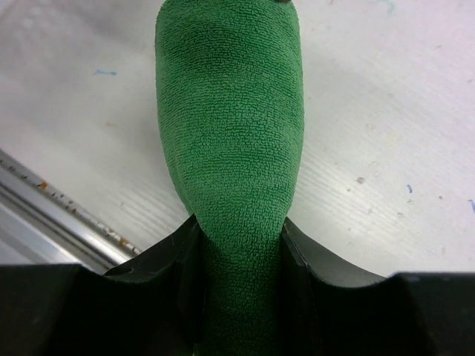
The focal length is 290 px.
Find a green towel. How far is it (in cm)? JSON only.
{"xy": [230, 88], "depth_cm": 11.5}
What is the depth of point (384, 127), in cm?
18.6
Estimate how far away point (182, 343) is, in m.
0.083
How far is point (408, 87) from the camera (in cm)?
18.8
